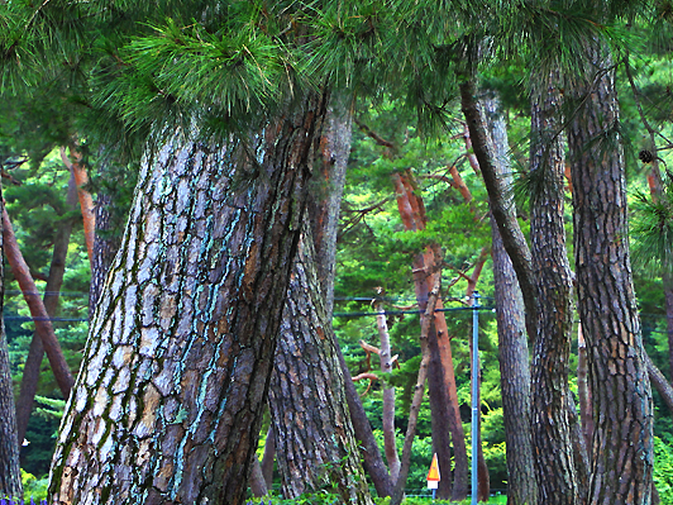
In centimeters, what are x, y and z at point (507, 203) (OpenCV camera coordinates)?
(101, -29, 811)

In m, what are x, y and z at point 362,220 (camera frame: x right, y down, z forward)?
(0.47, -0.55, 24.57)

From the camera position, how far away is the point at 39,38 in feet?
13.4

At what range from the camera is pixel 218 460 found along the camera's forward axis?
15.7 ft

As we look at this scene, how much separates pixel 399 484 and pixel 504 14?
21.2 metres

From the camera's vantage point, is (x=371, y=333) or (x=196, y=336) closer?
(x=196, y=336)

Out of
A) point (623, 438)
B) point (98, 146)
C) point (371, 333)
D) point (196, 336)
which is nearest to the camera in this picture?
point (196, 336)

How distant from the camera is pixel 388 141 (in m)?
19.6

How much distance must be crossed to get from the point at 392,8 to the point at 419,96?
1.34 metres

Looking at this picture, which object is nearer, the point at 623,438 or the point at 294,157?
the point at 294,157

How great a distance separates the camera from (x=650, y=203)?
655cm

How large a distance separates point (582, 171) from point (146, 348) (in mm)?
4243

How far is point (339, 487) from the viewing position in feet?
29.0

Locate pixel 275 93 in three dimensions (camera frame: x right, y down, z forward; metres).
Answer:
(-0.16, -0.41, 3.63)

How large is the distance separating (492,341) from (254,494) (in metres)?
14.3

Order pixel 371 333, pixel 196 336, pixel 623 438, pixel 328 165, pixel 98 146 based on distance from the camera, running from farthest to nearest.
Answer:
pixel 371 333
pixel 328 165
pixel 623 438
pixel 98 146
pixel 196 336

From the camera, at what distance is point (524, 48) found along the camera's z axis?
4.54 meters

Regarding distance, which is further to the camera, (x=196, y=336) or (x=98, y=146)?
(x=98, y=146)

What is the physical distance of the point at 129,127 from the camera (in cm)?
455

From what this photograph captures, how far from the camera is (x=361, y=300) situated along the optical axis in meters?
23.3

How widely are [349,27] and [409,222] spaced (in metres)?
19.1

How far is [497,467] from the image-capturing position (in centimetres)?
3434

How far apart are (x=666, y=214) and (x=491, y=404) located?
27.1m
